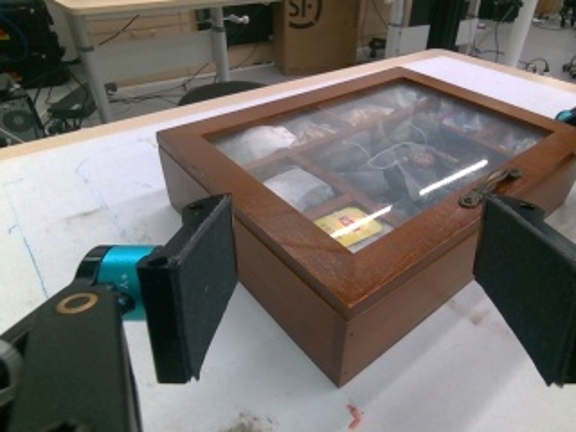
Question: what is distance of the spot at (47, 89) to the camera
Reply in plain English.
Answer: Estimated at 2492 millimetres.

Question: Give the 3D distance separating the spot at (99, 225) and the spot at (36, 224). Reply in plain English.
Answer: About 45 millimetres apart.

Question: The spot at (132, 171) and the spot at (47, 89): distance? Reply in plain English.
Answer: 2615 millimetres or so.

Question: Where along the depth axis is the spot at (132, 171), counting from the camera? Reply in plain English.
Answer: I'd estimate 353 millimetres.

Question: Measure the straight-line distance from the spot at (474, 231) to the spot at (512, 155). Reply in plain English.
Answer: About 110 millimetres.

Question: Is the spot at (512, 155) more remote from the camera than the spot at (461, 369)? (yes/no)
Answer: yes

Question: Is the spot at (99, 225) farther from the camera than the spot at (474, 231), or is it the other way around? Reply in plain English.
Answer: The spot at (99, 225), it's more distant.

